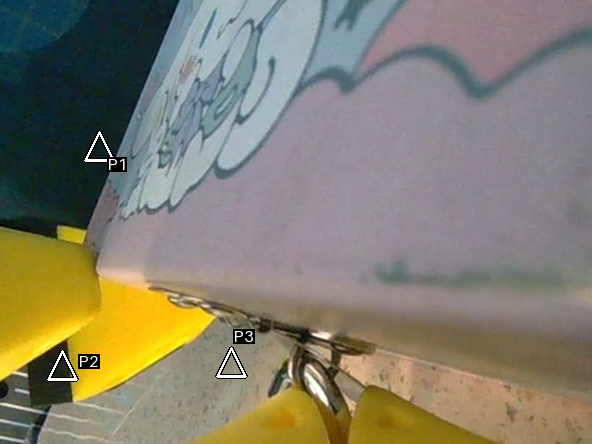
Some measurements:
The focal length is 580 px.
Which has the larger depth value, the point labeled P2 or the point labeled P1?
The point labeled P1, by depth.
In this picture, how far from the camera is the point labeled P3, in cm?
I'd estimate 23.0 centimetres.
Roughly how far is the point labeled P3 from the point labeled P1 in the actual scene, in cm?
I get 47.0 centimetres.
